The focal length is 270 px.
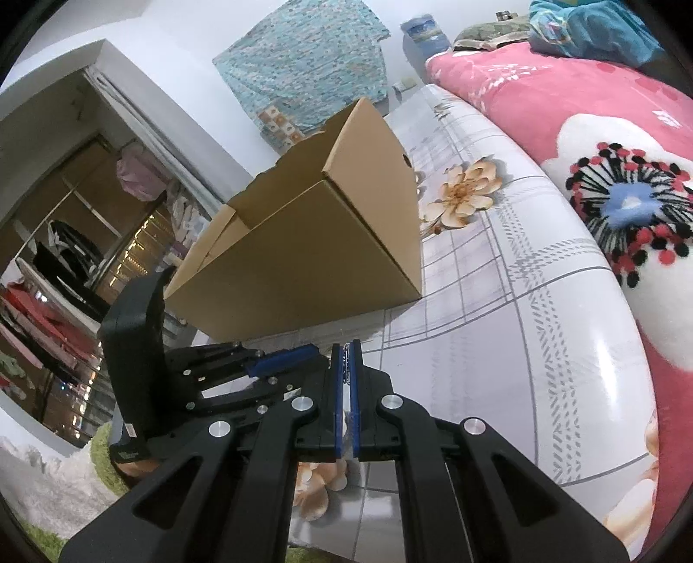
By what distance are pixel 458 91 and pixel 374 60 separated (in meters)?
1.660

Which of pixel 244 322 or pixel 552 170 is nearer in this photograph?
pixel 552 170

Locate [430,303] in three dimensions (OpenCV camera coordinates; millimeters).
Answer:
(58, 13, 171)

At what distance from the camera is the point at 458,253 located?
6.81 inches

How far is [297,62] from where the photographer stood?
1466 millimetres

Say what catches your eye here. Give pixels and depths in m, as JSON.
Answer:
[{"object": "box", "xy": [303, 259], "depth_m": 0.164}, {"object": "bench", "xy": [498, 347], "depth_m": 0.115}]

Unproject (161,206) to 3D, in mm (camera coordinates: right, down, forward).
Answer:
(-1942, -828, 2247)

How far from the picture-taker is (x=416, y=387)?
14.2 centimetres

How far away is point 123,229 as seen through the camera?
2000mm

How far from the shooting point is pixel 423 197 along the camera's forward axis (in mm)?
251

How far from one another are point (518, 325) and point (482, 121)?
10.31 inches

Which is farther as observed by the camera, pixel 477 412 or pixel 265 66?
pixel 265 66

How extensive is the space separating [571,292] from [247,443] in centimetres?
15.0

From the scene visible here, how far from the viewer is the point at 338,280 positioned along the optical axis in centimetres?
17.7

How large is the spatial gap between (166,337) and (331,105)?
2570 mm

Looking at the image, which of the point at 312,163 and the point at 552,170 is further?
the point at 312,163

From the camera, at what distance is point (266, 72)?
1526mm

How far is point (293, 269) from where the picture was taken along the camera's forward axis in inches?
6.83
